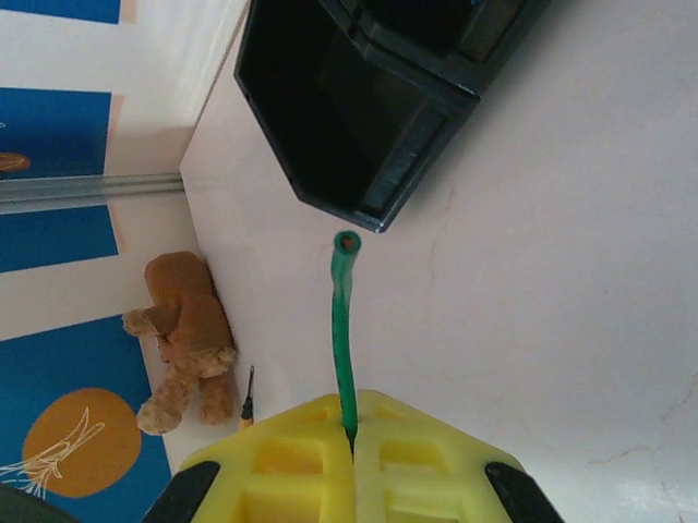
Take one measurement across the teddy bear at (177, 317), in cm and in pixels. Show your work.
Real span: about 25.5 cm
Endpoints: (168, 253), (189, 403)
Span in pixels = sqrt((189 - 168)^2 + (403 - 253)^2) = 151 px
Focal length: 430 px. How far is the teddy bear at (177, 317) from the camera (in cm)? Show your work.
Depth = focal length * real span / span in pixels = 430 * 25.5 / 151 = 72.6 cm
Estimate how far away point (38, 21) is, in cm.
43.1
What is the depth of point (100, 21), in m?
0.451
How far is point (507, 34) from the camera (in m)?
0.205
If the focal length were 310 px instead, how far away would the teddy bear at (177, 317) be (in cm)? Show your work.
Depth = focal length * real span / span in pixels = 310 * 25.5 / 151 = 52.4 cm
